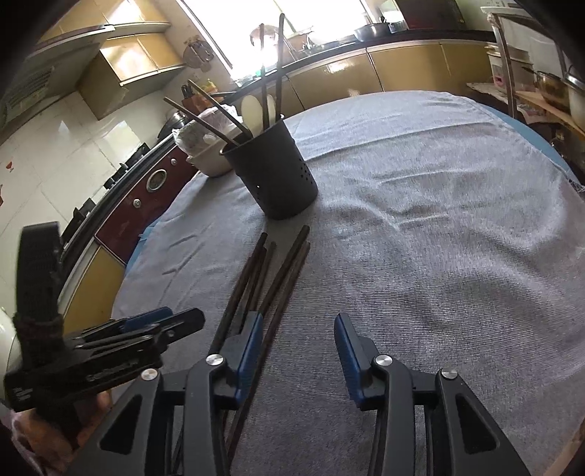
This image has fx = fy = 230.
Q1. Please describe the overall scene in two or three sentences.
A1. A table covered with a grey cloth stands in a kitchen, with several dark sticks lying on it near a black cup that holds more sticks. Black gripper fingers reach in from the bottom edge, and a camera-like device is at the left. Cabinets and kitchen items are visible in the background.

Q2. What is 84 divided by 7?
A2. 12

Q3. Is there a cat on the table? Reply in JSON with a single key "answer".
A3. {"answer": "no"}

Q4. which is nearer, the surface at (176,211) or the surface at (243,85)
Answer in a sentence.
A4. In the comparison between the surface at (176,211) and the surface at (243,85), the closer to the camera is the surface at (176,211).

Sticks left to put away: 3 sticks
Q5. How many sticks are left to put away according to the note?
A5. 3 sticks

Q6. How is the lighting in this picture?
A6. Bright, from the window behind

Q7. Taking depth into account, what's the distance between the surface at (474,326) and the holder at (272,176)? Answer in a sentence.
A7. The surface at (474,326) and the holder at (272,176) are 0.218 meters apart.

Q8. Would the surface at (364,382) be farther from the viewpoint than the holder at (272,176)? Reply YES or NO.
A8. NO.

